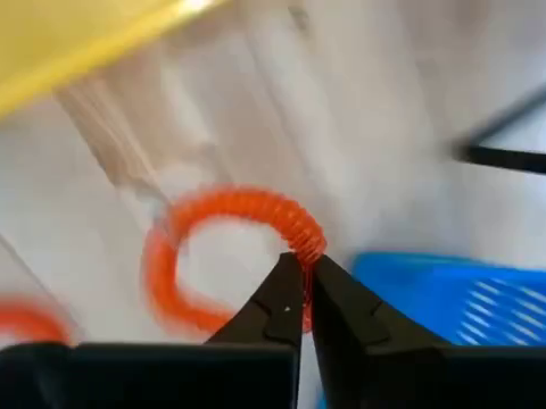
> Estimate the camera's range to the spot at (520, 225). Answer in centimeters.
approximately 24.1 centimeters
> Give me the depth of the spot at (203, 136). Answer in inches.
approximately 6.1 inches
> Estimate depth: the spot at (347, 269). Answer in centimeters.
approximately 19.8 centimeters
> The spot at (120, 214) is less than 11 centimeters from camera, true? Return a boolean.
false
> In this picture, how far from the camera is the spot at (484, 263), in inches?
approximately 9.3 inches
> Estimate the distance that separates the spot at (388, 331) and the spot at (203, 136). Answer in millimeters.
approximately 115 millimeters
